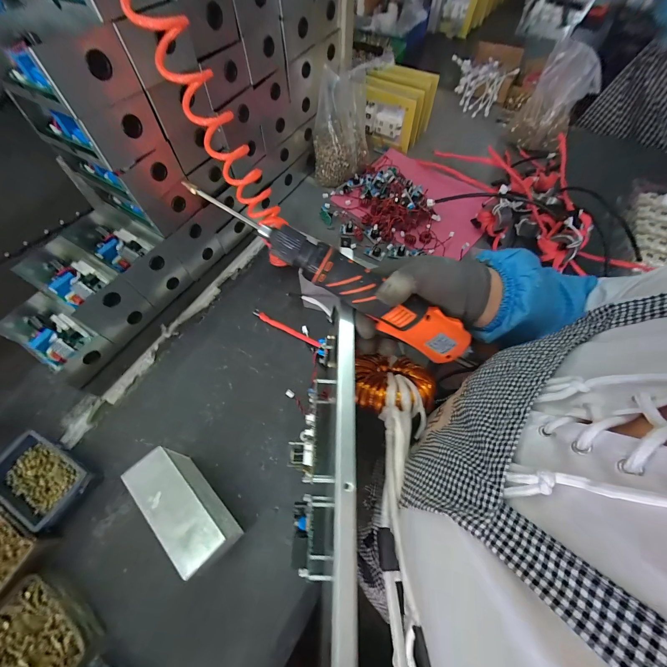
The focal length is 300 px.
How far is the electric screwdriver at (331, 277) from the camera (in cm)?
29.6
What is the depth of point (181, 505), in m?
0.402
